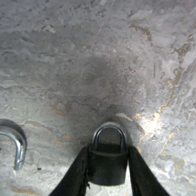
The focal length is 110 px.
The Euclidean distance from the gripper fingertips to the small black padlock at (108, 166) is 12 millimetres.
